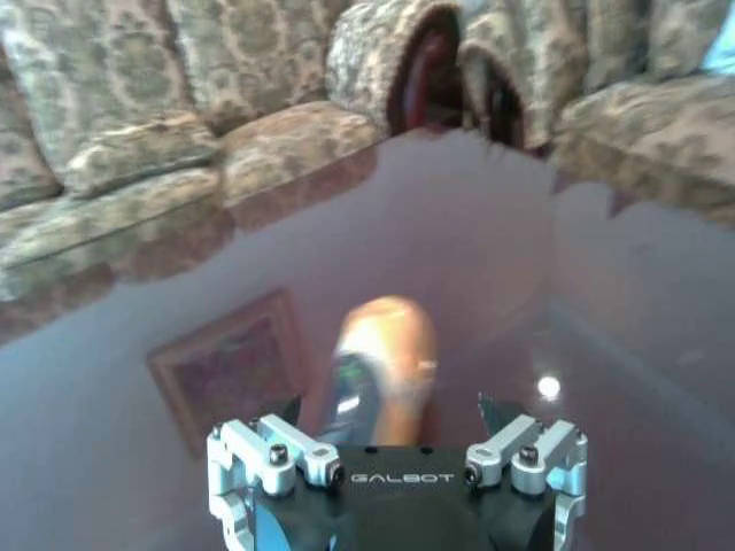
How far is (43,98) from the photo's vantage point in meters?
1.319

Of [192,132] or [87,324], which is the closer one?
[87,324]

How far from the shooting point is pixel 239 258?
58.6cm

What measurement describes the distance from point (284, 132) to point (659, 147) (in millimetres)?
1030

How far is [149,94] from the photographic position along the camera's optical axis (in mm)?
1416

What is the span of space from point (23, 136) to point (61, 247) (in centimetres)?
67.7

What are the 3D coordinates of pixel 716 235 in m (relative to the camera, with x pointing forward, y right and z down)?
(0.397, 0.372, -0.036)

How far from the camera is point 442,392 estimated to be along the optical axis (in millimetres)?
330

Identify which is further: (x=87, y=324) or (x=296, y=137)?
(x=296, y=137)

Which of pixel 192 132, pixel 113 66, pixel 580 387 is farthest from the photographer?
pixel 113 66

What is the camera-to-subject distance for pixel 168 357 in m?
0.444

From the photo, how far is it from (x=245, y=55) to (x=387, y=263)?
1.307 metres

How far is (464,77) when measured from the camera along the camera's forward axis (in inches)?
46.48

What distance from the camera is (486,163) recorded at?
648 mm

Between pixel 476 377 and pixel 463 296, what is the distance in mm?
96

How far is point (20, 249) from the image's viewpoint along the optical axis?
3.064ft

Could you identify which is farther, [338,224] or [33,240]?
[33,240]

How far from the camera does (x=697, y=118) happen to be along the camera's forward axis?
72.8 centimetres

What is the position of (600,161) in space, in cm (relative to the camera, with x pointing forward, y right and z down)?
(86.7, 53.9, -20.9)

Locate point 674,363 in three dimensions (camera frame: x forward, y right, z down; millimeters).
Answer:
(302, 250, 51)

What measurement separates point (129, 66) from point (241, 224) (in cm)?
110.2

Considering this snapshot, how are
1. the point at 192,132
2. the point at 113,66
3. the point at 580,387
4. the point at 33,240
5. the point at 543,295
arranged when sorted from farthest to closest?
the point at 113,66 → the point at 192,132 → the point at 33,240 → the point at 543,295 → the point at 580,387

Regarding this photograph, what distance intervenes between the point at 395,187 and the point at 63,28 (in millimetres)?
1401
